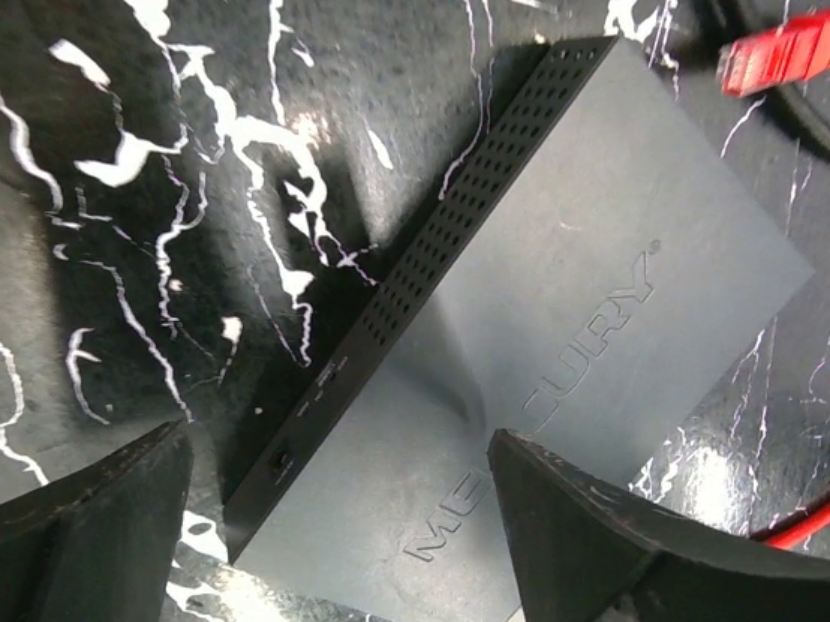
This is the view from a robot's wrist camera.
end effector advance needed to reach the red plug = 7 cm
side offset from the gripper to the red plug = Right by 11 cm
